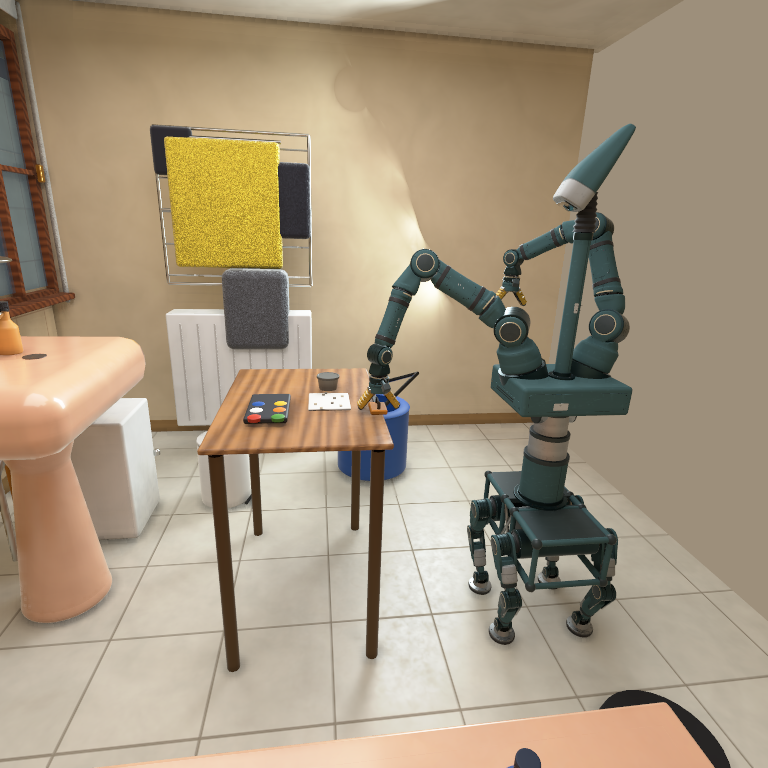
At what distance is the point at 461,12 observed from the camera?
2620 millimetres

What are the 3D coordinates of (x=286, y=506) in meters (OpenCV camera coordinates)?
(-0.532, 0.668, 2.596)

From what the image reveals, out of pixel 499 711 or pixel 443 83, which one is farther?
pixel 443 83

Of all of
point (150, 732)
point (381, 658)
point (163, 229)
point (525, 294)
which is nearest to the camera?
point (150, 732)

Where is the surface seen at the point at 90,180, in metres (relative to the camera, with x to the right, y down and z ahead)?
(-1.797, -1.246, 2.917)

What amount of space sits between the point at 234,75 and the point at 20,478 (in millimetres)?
2505

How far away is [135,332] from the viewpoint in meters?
3.230

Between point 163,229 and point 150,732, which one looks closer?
point 150,732

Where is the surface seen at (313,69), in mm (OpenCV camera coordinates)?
(-428, -1911, 2894)

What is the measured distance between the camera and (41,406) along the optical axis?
1.320 m

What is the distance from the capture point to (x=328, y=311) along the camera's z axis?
336.3 cm

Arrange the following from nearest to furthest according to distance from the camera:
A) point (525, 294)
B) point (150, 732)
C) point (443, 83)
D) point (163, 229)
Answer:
point (150, 732)
point (163, 229)
point (443, 83)
point (525, 294)

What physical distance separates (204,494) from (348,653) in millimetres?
1233

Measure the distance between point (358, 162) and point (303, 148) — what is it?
0.356 metres

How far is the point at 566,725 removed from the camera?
95.8 centimetres

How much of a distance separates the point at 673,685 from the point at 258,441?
5.353 feet

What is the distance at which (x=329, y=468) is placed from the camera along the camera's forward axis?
3.020 meters

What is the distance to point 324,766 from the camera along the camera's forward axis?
2.855ft

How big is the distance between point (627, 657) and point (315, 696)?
1.127 metres

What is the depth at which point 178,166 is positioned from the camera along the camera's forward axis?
2.637m

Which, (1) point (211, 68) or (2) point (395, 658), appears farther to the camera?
(1) point (211, 68)

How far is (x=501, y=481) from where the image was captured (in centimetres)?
193.2

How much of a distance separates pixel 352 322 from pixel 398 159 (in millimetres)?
1117
